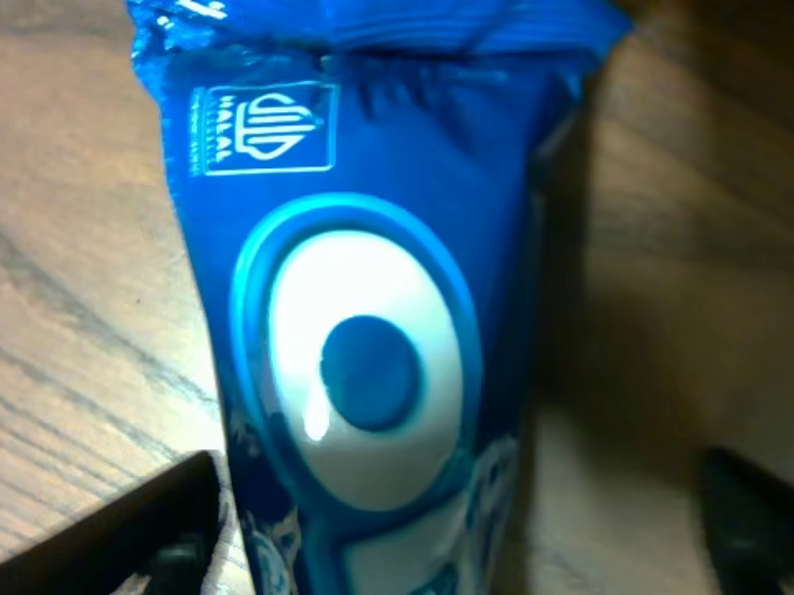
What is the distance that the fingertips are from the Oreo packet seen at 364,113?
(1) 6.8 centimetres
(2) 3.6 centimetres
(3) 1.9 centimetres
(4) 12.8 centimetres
(1)
